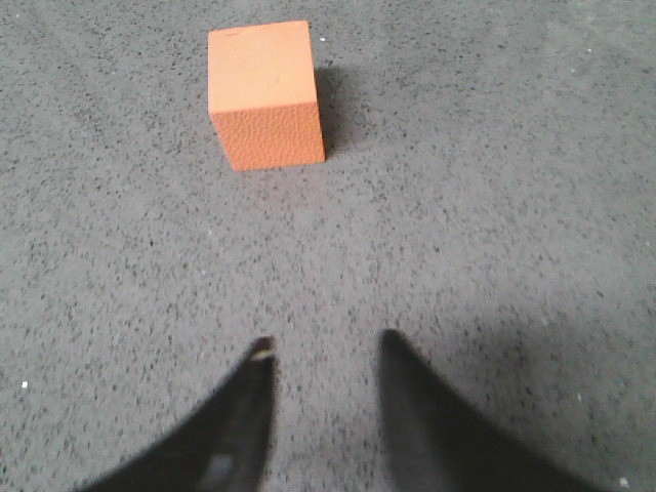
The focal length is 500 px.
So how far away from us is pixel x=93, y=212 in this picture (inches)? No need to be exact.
approximately 13 in

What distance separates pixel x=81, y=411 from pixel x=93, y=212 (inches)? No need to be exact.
approximately 5 in

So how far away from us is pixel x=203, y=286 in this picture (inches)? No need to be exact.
approximately 12 in

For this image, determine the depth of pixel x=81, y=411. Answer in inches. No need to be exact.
approximately 10 in

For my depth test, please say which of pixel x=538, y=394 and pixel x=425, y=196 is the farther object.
pixel x=425, y=196

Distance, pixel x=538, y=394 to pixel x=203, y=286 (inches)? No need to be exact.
approximately 7 in

